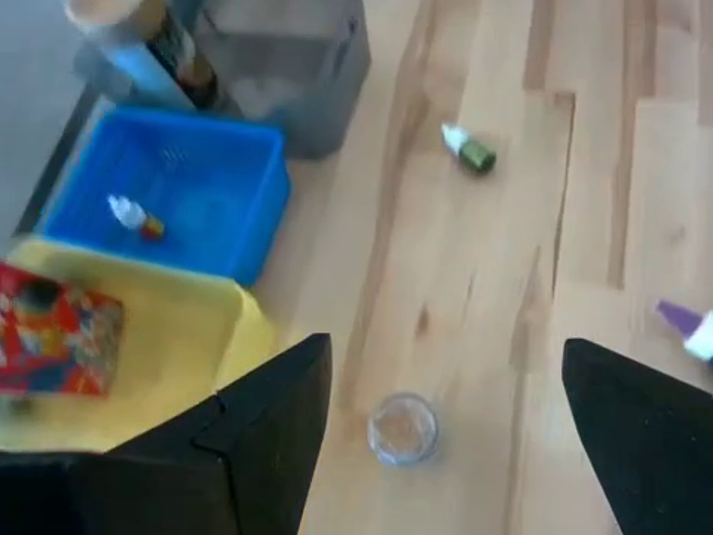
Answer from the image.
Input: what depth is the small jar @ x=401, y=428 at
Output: about 10.0 inches
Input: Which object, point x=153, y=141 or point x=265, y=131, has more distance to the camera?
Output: point x=153, y=141
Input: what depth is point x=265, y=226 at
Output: about 13.8 inches
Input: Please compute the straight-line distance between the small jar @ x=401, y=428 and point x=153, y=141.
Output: about 11.8 inches
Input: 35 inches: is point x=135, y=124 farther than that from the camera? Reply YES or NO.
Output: NO
